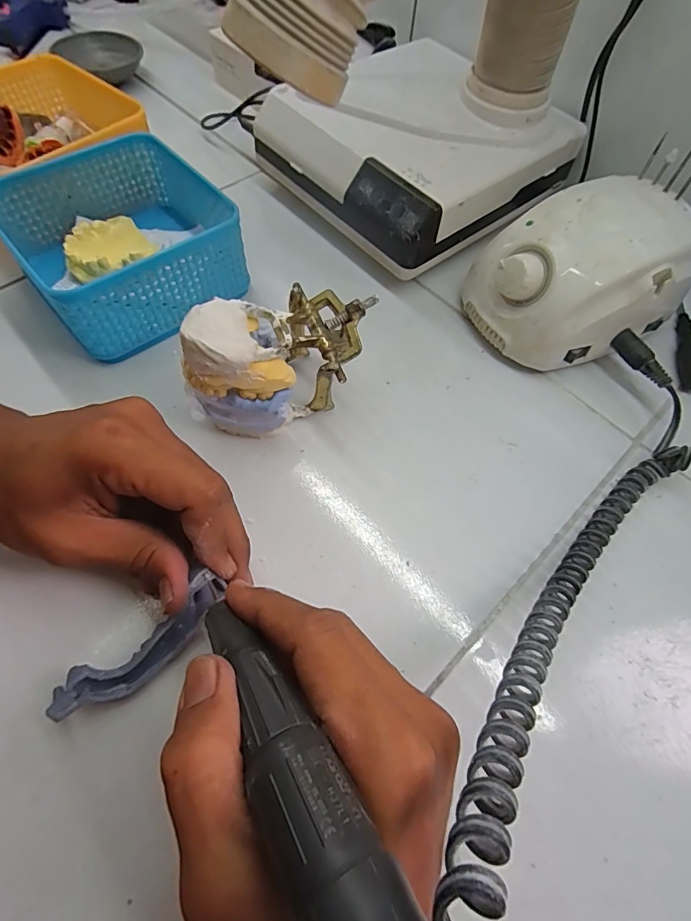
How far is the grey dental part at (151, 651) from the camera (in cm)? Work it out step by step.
Opposite edges: (52, 721), (225, 583)
Physical size ≈ 10.5 cm
Size in the image = sqrt((225 - 52)^2 + (721 - 583)^2) = 221 px
Focal length ≈ 450 px
Distance from the camera = focal length * physical size / size in the image = 450 * 10.5 / 221 = 21.4 cm
